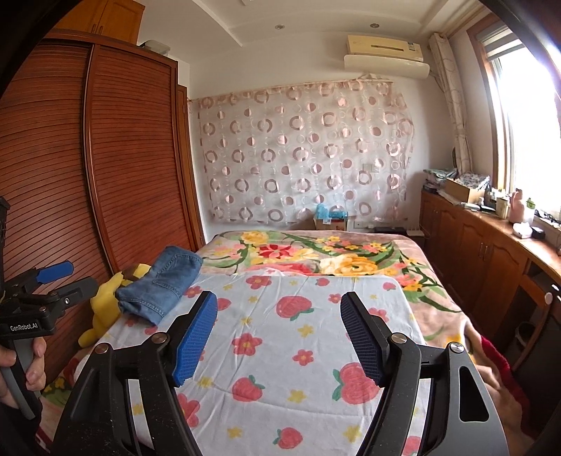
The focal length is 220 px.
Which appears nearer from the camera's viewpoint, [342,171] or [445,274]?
[445,274]

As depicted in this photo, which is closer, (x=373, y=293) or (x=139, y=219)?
(x=373, y=293)

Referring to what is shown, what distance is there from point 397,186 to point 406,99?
3.027ft

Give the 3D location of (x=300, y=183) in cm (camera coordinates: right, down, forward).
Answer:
(23.7, -59.4, 207.3)

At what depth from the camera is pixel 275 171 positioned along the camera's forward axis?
206.0 centimetres

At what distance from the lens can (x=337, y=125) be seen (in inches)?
69.83

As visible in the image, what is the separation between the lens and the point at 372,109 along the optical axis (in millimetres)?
1630

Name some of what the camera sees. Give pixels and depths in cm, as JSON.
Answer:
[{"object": "strawberry sheet", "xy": [280, 351], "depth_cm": 37.6}]

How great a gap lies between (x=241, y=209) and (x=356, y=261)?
1.47 metres

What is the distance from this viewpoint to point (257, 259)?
1246mm

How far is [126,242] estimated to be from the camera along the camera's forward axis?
2.741 feet

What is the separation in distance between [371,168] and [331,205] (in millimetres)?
558

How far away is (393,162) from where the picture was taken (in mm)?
1786

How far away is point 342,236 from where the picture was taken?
1.49 meters

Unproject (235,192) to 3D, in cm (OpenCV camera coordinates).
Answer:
(-43.2, -53.8, 221.3)

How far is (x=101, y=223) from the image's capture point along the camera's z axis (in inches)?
27.14

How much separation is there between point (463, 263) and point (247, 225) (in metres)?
2.10

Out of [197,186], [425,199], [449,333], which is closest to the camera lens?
[449,333]
